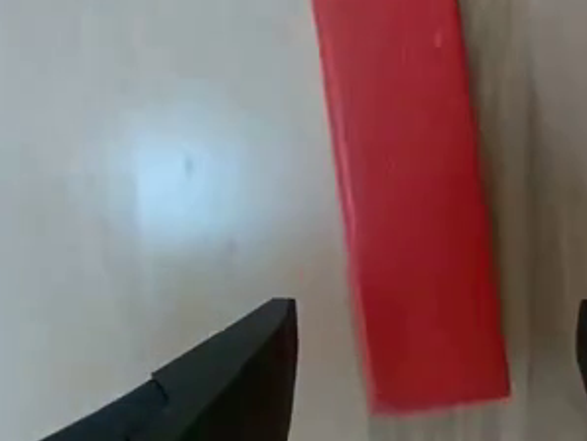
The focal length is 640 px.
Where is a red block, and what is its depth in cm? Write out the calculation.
Pixel: (406, 184)
Edge pixels: (339, 199), (481, 179)
Span in the image = sqrt((481 - 339)**2 + (199 - 179)**2) = 143 px
Real span ~ 2.8 cm
Distance from the camera = focal length * real span / span in the image = 640 * 2.8 / 143 = 12.5 cm
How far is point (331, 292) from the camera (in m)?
0.146
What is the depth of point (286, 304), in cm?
10.2
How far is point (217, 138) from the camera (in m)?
0.143
